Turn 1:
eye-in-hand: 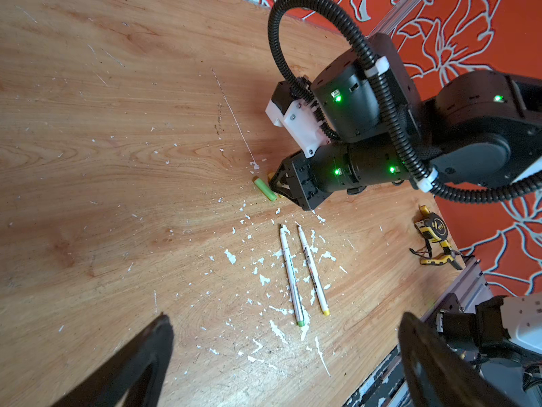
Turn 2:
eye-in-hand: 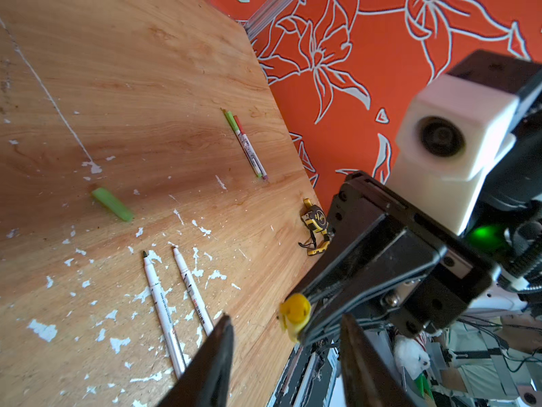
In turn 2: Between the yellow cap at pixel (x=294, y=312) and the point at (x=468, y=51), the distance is 74.1 cm.
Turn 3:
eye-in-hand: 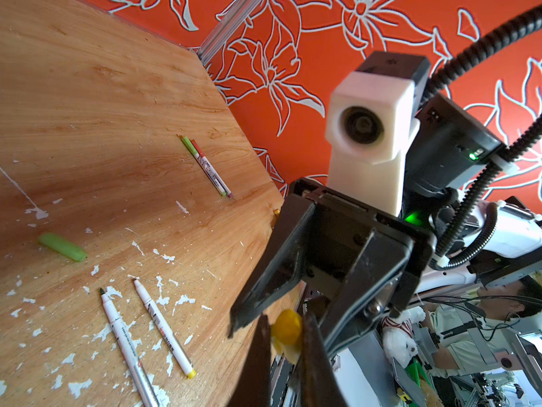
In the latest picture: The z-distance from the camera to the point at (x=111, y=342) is 25.1 cm.
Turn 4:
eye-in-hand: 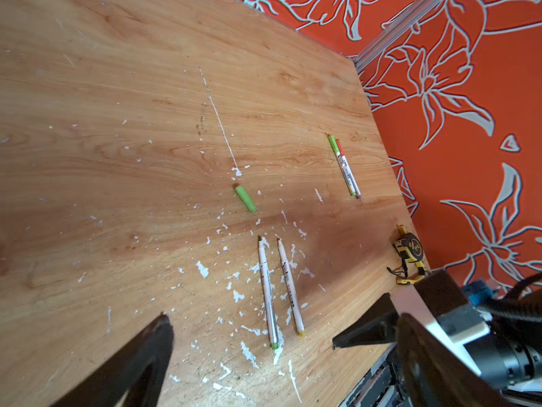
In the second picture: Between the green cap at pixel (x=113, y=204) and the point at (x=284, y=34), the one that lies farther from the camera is the point at (x=284, y=34).
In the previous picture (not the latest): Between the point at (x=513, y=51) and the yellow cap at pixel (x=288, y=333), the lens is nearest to the yellow cap at pixel (x=288, y=333).
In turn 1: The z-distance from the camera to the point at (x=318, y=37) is 59.6 cm.
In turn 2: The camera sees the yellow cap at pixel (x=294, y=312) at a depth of 10.8 cm.
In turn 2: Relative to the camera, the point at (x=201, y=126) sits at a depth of 40.0 cm.
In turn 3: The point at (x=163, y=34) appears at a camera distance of 63.1 cm.
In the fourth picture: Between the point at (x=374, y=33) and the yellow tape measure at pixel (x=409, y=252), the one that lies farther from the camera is the point at (x=374, y=33).
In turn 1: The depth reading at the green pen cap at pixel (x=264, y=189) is 35.5 cm.
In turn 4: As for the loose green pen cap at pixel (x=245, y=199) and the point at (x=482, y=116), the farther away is the point at (x=482, y=116).
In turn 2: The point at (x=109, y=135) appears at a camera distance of 27.1 cm.
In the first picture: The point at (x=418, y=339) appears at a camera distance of 8.5 cm.
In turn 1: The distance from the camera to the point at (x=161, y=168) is 30.0 cm.
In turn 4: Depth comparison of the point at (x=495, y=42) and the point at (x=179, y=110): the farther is the point at (x=495, y=42).
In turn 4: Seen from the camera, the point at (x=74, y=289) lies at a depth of 21.6 cm.
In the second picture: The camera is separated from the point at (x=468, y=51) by 52.2 cm.
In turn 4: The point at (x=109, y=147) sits 26.2 cm from the camera.
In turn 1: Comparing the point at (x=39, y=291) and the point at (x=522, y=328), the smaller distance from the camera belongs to the point at (x=39, y=291).
